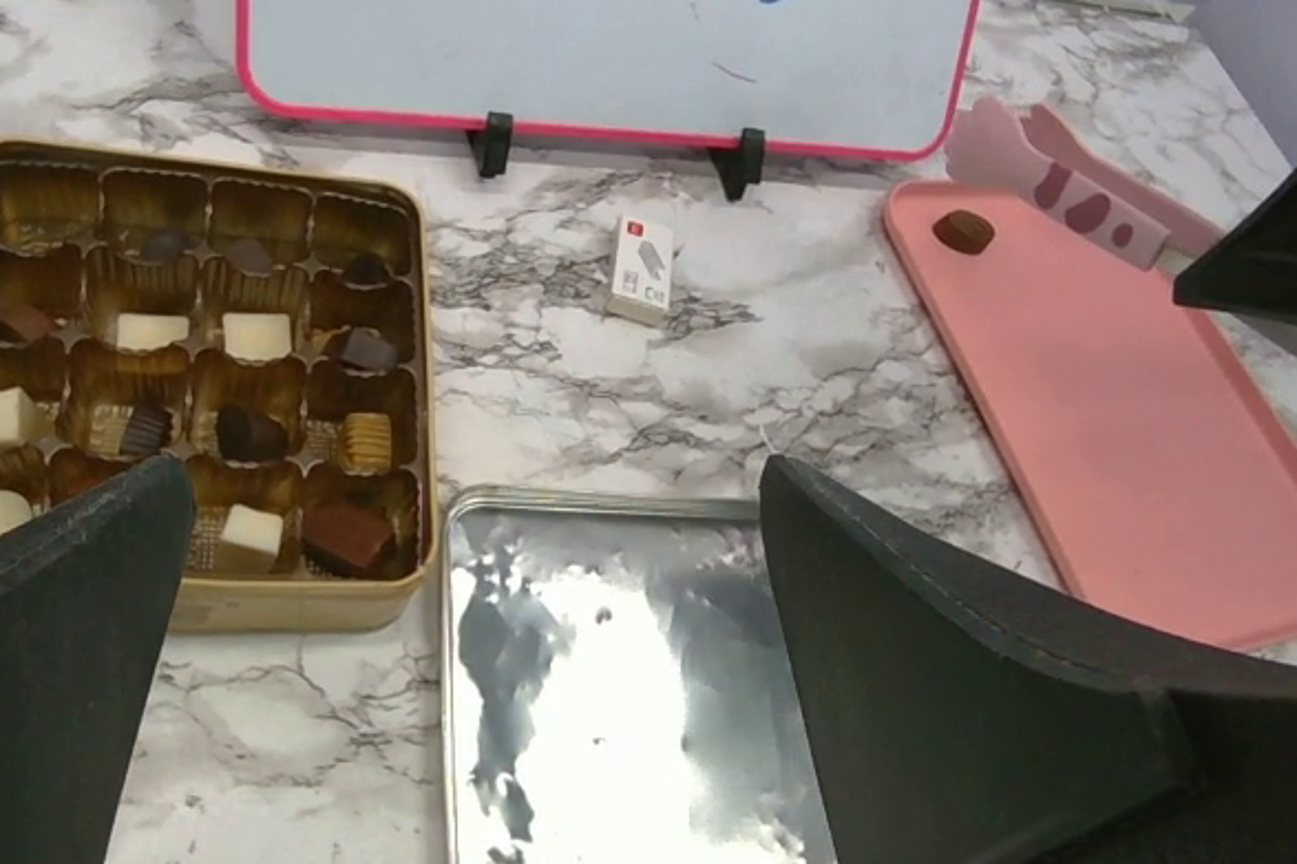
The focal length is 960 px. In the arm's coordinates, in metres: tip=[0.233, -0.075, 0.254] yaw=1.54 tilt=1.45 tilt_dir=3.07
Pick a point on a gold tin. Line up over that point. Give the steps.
Gold tin: pixel (65, 206)
Going straight down, the gripper lands at: (312, 760)
Offset right in the picture ≈ -0.126 m
Offset up in the picture ≈ 0.203 m
Picture right, in the arm's axes = (cos(yaw), sin(yaw)) = (cos(1.54), sin(1.54)) = (0.031, 1.000)
Picture up, in the arm's axes = (-sin(yaw), cos(yaw)) = (-1.000, 0.031)
Move = offset right * picture right + offset up * picture up = -0.126 * (0.031, 1.000) + 0.203 * (-1.000, 0.031) = (-0.207, -0.120) m
New position = tip + move = (0.233, -0.075) + (-0.207, -0.120) = (0.026, -0.195) m
Distance to move = sqrt((-0.207)^2 + (-0.120)^2) = 0.239 m
Lined up before moving (within 0.02 m)? 0.239 >= 0.02, so no
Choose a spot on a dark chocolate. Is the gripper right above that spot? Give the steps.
Dark chocolate: pixel (149, 423)
Going straight down, the gripper lands at: (312, 760)
Offset right in the picture ≈ -0.075 m
Offset up in the picture ≈ 0.110 m
Picture right, in the arm's axes = (cos(yaw), sin(yaw)) = (cos(1.54), sin(1.54)) = (0.031, 1.000)
Picture up, in the arm's axes = (-sin(yaw), cos(yaw)) = (-1.000, 0.031)
Move = offset right * picture right + offset up * picture up = -0.075 * (0.031, 1.000) + 0.110 * (-1.000, 0.031) = (-0.112, -0.072) m
New position = tip + move = (0.233, -0.075) + (-0.112, -0.072) = (0.121, -0.147) m
Distance to move = sqrt((-0.112)^2 + (-0.072)^2) = 0.133 m
Lined up (within 0.02 m)? 0.133 >= 0.02, so no
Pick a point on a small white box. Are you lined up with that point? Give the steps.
Small white box: pixel (644, 239)
Going straight down, the gripper lands at: (312, 760)
Offset right in the picture ≈ 0.142 m
Offset up in the picture ≈ 0.257 m
Picture right, in the arm's axes = (cos(yaw), sin(yaw)) = (cos(1.54), sin(1.54)) = (0.031, 1.000)
Picture up, in the arm's axes = (-sin(yaw), cos(yaw)) = (-1.000, 0.031)
Move = offset right * picture right + offset up * picture up = 0.142 * (0.031, 1.000) + 0.257 * (-1.000, 0.031) = (-0.253, 0.150) m
New position = tip + move = (0.233, -0.075) + (-0.253, 0.150) = (-0.020, 0.075) m
Distance to move = sqrt((-0.253)^2 + 0.150^2) = 0.294 m
Lined up (within 0.02 m)? 0.294 >= 0.02, so no
